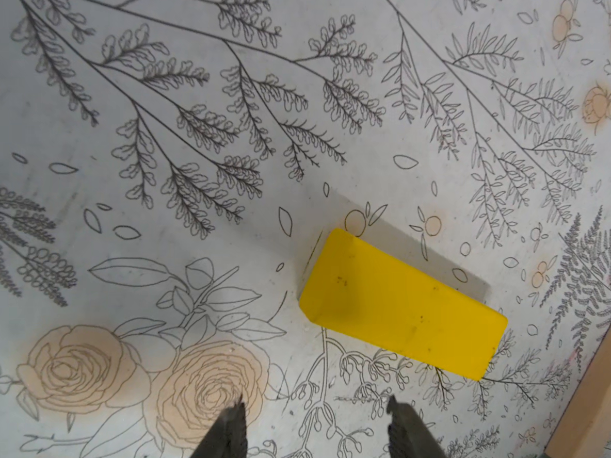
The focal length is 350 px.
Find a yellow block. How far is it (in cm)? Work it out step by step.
Location: (369, 296)
Edge pixels: (385, 348), (422, 272)
Apparent size = √((422 - 385)² + (348 - 272)²) = 85 px
Real size ≈ 2.8 cm
Distance from the camera = focal length · real size / apparent size = 350 · 2.8 / 85 = 11.5 cm
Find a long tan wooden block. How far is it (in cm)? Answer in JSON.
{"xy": [607, 387], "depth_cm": 20.2}
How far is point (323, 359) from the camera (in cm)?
13.3
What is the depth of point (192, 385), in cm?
11.4
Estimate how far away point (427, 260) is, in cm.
14.4
